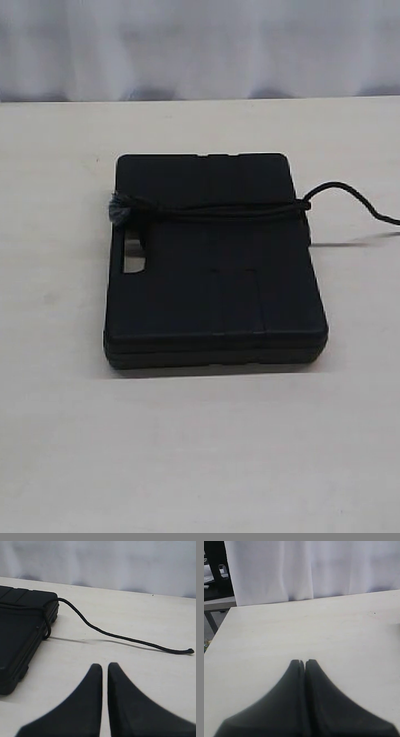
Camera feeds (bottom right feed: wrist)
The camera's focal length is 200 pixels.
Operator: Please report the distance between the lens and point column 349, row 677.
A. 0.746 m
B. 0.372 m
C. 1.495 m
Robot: B
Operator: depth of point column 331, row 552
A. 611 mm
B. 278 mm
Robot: A
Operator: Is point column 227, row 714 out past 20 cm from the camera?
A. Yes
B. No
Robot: A
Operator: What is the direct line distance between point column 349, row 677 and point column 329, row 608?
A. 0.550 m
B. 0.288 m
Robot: B
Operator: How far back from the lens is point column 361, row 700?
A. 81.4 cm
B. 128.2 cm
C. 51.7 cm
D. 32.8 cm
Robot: D
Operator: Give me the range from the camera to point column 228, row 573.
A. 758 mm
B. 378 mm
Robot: A
